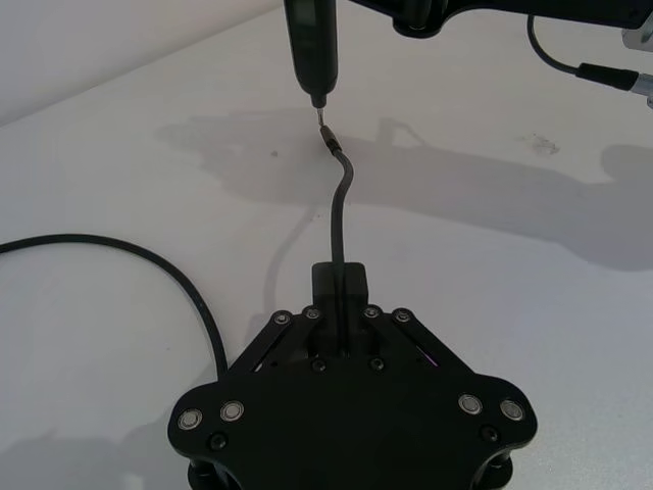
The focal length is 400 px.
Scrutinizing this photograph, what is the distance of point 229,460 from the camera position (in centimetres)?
8.2

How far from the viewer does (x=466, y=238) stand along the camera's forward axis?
251mm

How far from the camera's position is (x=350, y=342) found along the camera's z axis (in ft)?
0.463

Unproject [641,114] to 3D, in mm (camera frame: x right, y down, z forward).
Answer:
(251, -105, 315)

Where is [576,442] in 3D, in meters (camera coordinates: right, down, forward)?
(0.116, 0.090, 0.183)

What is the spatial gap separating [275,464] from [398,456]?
0.081ft

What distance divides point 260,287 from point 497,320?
5.33 inches

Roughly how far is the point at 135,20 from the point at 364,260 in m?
0.270

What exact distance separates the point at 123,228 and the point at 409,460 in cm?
24.6

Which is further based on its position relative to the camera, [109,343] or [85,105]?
[85,105]

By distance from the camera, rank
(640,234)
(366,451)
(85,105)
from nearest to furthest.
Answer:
(366,451) → (640,234) → (85,105)

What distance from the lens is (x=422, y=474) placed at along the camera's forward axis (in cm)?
7.8

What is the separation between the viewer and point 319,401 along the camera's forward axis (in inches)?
3.71

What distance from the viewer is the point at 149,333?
8.92 inches

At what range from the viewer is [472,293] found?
0.229 m

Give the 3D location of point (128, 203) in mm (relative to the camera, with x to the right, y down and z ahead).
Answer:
(-137, -30, 278)

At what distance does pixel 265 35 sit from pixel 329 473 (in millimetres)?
408

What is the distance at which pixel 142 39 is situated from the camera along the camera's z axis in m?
0.332

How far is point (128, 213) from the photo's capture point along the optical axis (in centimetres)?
27.3

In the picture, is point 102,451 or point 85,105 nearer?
point 102,451

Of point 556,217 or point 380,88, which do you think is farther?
point 380,88

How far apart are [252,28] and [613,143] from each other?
1.103 feet

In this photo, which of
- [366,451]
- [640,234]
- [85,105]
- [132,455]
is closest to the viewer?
[366,451]
